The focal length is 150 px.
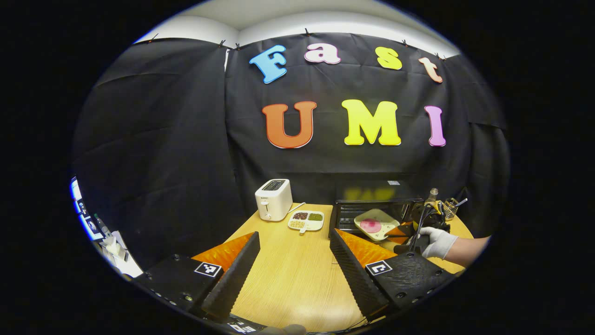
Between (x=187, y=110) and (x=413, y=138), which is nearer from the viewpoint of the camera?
(x=187, y=110)

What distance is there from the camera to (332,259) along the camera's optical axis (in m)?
0.384

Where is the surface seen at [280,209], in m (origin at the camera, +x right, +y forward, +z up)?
(-0.069, 0.604, -0.188)

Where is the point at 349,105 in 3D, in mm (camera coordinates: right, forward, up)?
(289, 701, 397)

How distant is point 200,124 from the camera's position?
61.1 centimetres

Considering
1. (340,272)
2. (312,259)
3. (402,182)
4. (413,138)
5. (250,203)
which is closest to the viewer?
(340,272)

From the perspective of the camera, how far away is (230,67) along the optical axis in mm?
689

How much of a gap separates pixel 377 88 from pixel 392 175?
579 mm

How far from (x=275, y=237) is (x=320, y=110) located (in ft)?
2.380

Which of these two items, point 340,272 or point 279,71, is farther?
point 279,71

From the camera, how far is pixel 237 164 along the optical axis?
2.792 ft

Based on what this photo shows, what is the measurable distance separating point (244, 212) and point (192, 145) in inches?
22.77

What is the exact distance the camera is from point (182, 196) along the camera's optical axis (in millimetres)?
556

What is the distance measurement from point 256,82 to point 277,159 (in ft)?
1.854

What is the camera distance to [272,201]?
58.2 cm

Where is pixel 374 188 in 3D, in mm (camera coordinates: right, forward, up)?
(293, 501, -77)

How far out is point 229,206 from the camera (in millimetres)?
802

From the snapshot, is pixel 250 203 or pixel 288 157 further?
pixel 250 203

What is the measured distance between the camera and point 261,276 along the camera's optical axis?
0.319 meters

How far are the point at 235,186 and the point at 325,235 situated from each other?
0.599 meters

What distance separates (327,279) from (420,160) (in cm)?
83.6

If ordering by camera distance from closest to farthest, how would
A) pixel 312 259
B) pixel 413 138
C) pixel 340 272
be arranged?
pixel 340 272
pixel 312 259
pixel 413 138

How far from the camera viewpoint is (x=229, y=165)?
2.601ft
